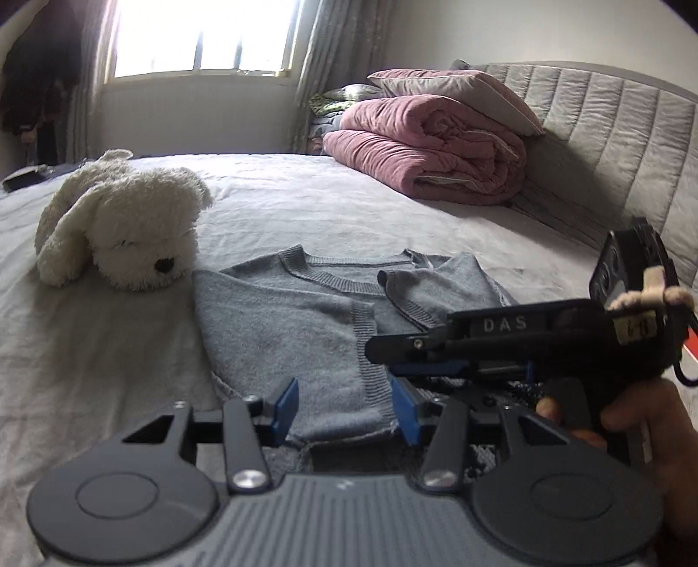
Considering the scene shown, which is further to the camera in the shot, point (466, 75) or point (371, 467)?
point (466, 75)

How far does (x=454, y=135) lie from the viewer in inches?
31.95

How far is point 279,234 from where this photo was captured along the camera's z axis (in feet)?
1.434

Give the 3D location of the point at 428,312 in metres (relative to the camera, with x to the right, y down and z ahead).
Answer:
(0.079, 0.005, 0.299)

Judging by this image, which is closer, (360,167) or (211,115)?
(360,167)

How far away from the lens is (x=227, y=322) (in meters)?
0.244

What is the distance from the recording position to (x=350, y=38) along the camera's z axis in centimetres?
173.7

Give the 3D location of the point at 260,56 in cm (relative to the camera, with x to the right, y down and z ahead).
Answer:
(-62.4, -186.5, 183.7)

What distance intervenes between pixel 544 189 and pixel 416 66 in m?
1.368

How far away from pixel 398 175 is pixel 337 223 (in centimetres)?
39.1

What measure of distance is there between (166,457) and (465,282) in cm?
36.1

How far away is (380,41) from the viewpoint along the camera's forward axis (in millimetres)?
1819

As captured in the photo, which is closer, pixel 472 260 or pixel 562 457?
pixel 562 457

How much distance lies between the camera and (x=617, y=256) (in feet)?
0.442

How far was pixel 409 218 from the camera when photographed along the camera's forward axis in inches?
23.73

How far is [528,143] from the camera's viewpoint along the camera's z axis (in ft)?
2.980

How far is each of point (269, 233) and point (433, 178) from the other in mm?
569

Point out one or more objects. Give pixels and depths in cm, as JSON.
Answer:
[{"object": "bed", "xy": [109, 349], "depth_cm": 19.8}, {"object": "grey sweater", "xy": [306, 323], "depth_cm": 26.3}, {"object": "pink quilt", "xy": [428, 148], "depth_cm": 81.1}, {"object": "plush dog", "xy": [118, 227], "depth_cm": 23.8}]
